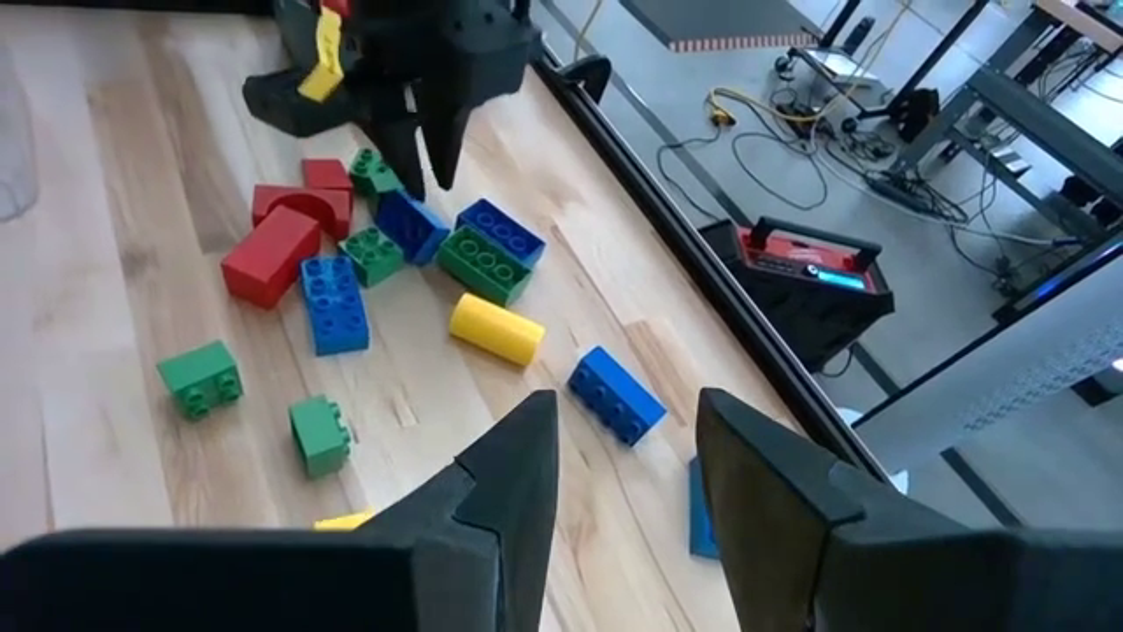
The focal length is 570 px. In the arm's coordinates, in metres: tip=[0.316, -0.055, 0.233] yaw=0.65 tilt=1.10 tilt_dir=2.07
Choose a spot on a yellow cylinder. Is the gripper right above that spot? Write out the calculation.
Yellow cylinder: at (493, 327)
Going straight down, the gripper lands: below the picture
Offset right in the picture ≈ -0.003 m
Offset up in the picture ≈ 0.187 m
Picture right, in the arm's axes = (cos(yaw), sin(yaw)) = (cos(0.65), sin(0.65)) = (0.796, 0.605)
Picture up, in the arm's axes = (-sin(yaw), cos(yaw)) = (-0.605, 0.796)
Move = offset right × picture right + offset up × picture up = -0.003 × (0.796, 0.605) + 0.187 × (-0.605, 0.796) = (-0.116, 0.147) m
New position = tip + move = (0.316, -0.055) + (-0.116, 0.147) = (0.200, 0.092) m
Distance to move = √((-0.116)² + 0.147²) = 0.187 m
Lined up (within 0.02 m)? 0.187 ≥ 0.02, so no
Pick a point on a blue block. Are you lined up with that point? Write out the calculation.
Blue block: at (629, 411)
Going straight down, the gripper lands: below the picture
Offset right in the picture ≈ 0.090 m
Offset up in the picture ≈ 0.139 m
Picture right, in the arm's axes = (cos(yaw), sin(yaw)) = (cos(0.65), sin(0.65)) = (0.796, 0.605)
Picture up, in the arm's axes = (-sin(yaw), cos(yaw)) = (-0.605, 0.796)
Move = offset right × picture right + offset up × picture up = 0.090 × (0.796, 0.605) + 0.139 × (-0.605, 0.796) = (-0.012, 0.165) m
New position = tip + move = (0.316, -0.055) + (-0.012, 0.165) = (0.304, 0.110) m
Distance to move = √((-0.012)² + 0.165²) = 0.165 m
Lined up (within 0.02 m)? 0.165 ≥ 0.02, so no
